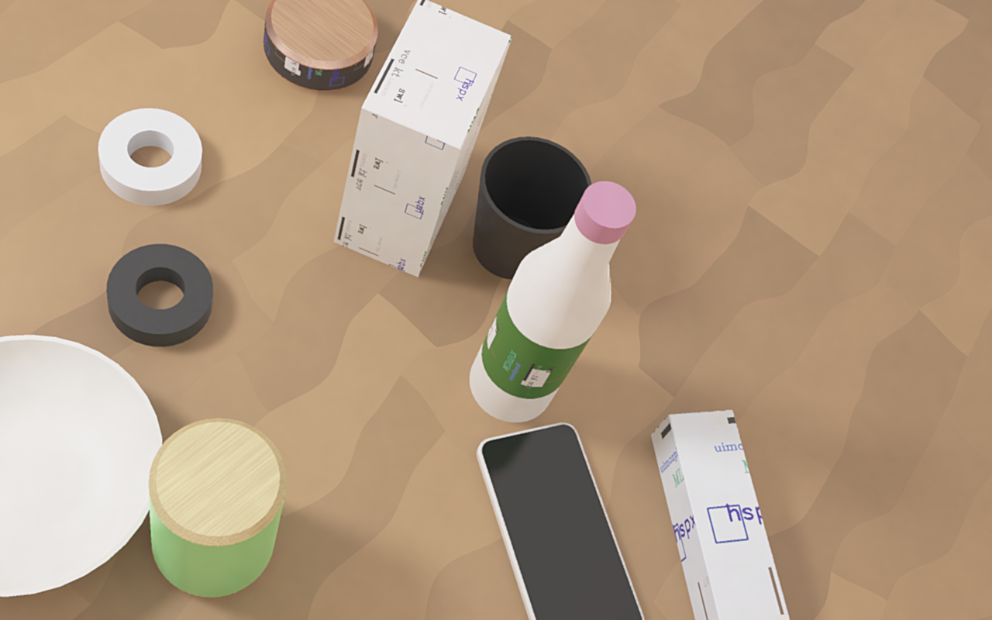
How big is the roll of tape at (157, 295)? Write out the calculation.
Physical size ≈ 6.7 cm
Edges: (107, 295), (212, 295)
Size in pixels = 212 - 107 = 105 px
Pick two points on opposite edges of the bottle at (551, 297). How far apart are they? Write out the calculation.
Physical size ≈ 5.8 cm
Edges: (513, 279), (600, 322)
Size in pixels = √((600 - 513)² + (322 - 279)²) = 97 px
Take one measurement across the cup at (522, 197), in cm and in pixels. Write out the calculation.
Physical size ≈ 10.3 cm
Edges: (483, 266), (555, 142)
Size in pixels = √((555 - 483)² + (266 - 142)²) = 143 px
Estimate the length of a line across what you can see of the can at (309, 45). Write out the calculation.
Physical size ≈ 8.3 cm
Edges: (263, 45), (375, 45)
Size in pixels = 375 - 263 = 112 px
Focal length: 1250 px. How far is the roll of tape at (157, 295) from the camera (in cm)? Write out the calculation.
Distance = focal length × physical size / size in pixels = 1250 × 6.7 / 105 = 79.8 cm
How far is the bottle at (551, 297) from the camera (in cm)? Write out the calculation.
Distance = focal length × physical size / size in pixels = 1250 × 5.8 / 97 = 74.7 cm
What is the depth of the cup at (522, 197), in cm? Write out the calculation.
Distance = focal length × physical size / size in pixels = 1250 × 10.3 / 143 = 90.0 cm
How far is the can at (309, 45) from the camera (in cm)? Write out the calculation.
Distance = focal length × physical size / size in pixels = 1250 × 8.3 / 112 = 92.6 cm
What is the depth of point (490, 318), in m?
0.892
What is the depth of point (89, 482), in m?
0.769
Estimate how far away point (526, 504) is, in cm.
82.2
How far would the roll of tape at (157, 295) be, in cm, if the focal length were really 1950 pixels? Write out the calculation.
Distance = focal length × physical size / size in pixels = 1950 × 6.7 / 105 = 124.4 cm
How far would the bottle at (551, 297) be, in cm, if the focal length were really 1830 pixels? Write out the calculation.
Distance = focal length × physical size / size in pixels = 1830 × 5.8 / 97 = 109.4 cm
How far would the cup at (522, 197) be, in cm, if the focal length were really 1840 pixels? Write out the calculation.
Distance = focal length × physical size / size in pixels = 1840 × 10.3 / 143 = 132.5 cm
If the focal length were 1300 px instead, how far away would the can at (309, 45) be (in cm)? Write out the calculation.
Distance = focal length × physical size / size in pixels = 1300 × 8.3 / 112 = 96.3 cm
